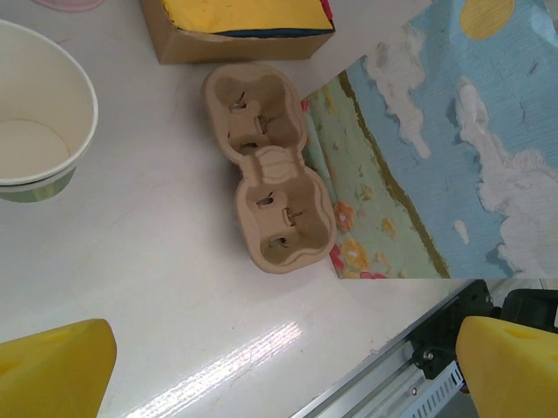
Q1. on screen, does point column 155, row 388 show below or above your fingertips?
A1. Below

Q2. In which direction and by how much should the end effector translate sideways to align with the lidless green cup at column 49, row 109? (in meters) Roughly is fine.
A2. 0.17 meters to the left

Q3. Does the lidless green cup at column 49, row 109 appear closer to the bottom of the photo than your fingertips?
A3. No

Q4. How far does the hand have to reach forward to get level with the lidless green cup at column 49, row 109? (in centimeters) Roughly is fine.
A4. About 18 centimeters

